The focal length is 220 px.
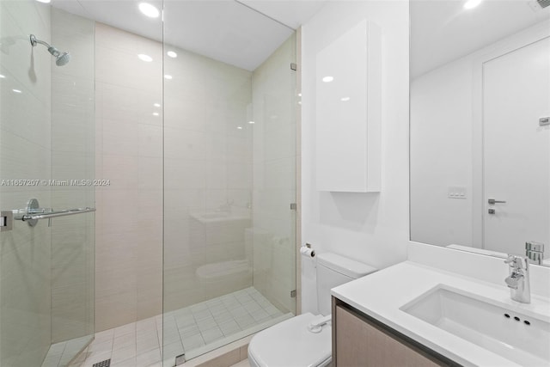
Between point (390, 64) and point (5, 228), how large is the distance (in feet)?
6.68

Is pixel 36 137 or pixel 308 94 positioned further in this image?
pixel 308 94

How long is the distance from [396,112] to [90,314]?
251 centimetres

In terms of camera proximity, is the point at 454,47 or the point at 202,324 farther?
the point at 202,324

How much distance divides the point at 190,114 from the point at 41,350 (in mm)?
1648

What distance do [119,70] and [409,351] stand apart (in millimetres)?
2534

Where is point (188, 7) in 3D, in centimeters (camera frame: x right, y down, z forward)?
(-57, -116, 147)

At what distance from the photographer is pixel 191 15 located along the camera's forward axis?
4.88 feet

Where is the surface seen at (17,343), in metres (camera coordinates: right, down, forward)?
(-1.27, 0.79, 1.09)

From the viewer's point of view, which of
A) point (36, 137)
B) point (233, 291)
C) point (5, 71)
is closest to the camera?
point (5, 71)

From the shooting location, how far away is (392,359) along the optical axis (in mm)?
627

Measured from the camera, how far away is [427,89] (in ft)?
3.55

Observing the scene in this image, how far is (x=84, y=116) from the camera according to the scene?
1.60 meters

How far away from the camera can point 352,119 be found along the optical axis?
125 centimetres

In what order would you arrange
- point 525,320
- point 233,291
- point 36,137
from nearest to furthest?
point 525,320 → point 36,137 → point 233,291

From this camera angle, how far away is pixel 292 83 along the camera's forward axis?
6.15ft

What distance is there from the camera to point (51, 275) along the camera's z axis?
142cm

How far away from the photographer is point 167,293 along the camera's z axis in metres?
1.43

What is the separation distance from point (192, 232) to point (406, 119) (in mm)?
1461

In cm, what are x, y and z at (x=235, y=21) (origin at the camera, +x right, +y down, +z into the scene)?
(-29, -120, 164)

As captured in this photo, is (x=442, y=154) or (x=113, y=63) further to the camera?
(x=113, y=63)

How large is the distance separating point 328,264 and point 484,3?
4.65 feet

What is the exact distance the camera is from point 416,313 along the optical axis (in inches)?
30.7
